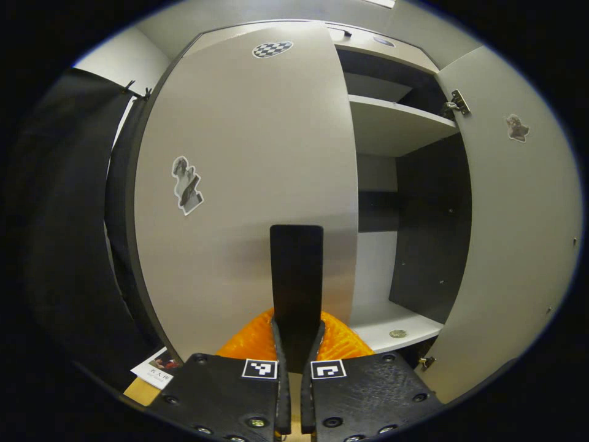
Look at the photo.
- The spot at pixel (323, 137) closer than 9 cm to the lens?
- no
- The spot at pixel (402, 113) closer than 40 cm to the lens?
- yes
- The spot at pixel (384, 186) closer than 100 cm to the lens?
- yes
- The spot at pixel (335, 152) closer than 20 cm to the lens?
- yes
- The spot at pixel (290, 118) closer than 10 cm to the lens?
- no
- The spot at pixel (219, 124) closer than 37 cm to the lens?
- yes
